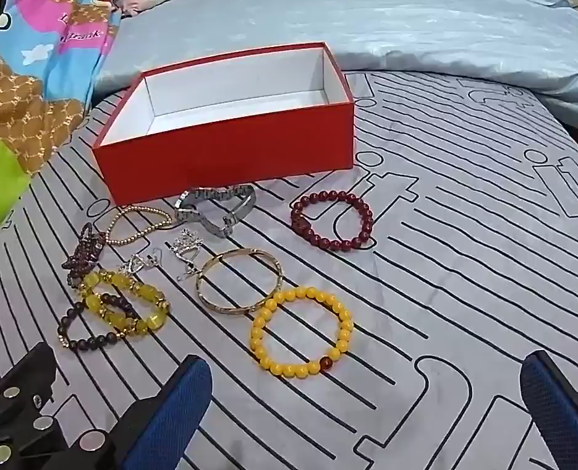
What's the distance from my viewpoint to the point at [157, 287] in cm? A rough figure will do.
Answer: ~27 cm
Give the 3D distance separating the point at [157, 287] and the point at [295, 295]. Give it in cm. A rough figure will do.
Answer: ~10 cm
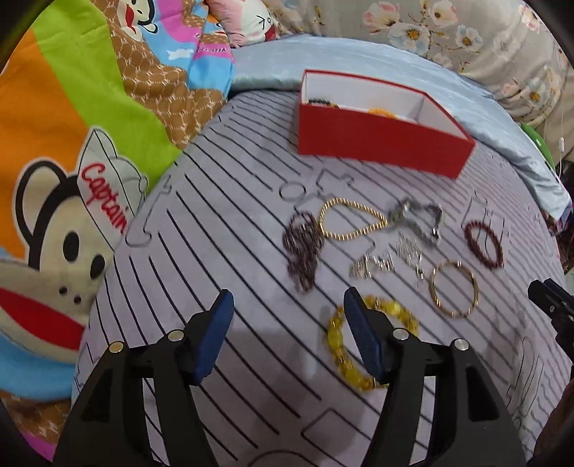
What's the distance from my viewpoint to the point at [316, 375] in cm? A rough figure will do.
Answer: ~12 cm
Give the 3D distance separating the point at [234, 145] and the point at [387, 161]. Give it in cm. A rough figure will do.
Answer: ~19 cm
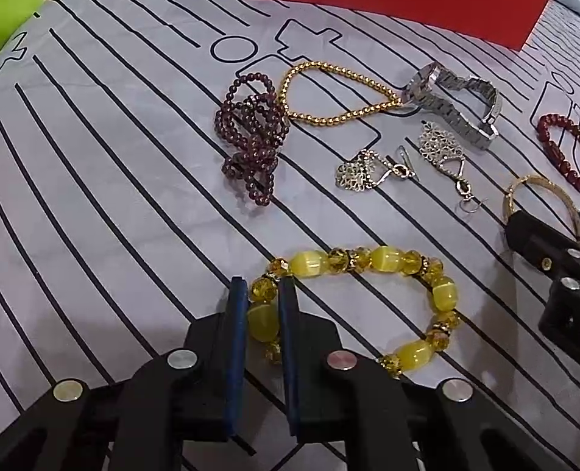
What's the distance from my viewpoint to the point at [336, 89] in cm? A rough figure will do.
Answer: ~18 cm
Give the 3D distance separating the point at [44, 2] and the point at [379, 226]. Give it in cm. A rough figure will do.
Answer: ~27 cm
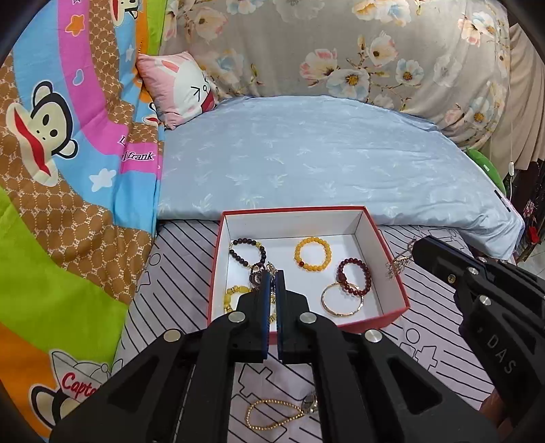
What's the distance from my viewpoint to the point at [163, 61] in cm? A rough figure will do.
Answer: ~54 cm
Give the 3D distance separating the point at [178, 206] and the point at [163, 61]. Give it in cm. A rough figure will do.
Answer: ~65 cm
